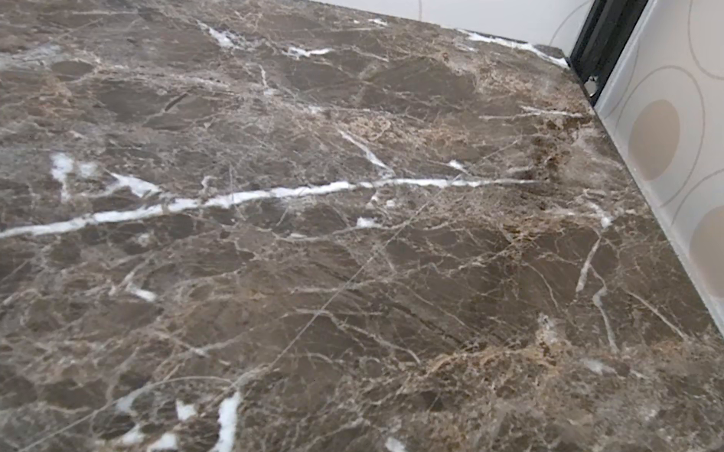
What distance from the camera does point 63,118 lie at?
0.869 feet

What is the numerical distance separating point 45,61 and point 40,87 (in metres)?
0.020

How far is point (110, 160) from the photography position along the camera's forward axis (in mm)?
251

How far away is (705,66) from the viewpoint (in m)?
0.344

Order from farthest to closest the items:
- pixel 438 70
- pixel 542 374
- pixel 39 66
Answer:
pixel 438 70
pixel 39 66
pixel 542 374

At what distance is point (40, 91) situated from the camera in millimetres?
275

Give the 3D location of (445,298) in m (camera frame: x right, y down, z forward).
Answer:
(0.038, 0.030, 0.223)

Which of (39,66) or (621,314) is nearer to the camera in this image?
(621,314)

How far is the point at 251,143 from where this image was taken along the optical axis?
10.76 inches

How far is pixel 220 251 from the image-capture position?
225mm

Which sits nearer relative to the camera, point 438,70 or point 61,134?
point 61,134

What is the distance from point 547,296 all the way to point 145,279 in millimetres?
169

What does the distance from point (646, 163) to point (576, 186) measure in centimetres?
14.4

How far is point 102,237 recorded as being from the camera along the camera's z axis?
221 mm

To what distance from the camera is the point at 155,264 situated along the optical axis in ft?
0.708

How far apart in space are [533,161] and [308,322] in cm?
17.4

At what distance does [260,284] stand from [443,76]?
200mm

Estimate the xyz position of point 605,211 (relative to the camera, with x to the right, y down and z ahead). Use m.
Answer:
(0.142, -0.008, 0.282)

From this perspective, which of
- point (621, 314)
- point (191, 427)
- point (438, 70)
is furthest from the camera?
point (438, 70)

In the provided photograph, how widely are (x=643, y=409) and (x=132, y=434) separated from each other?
19.2 cm

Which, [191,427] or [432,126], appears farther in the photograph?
[432,126]

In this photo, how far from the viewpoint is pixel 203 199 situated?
0.243 meters

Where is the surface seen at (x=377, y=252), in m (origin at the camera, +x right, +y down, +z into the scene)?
(0.009, 0.012, 0.236)
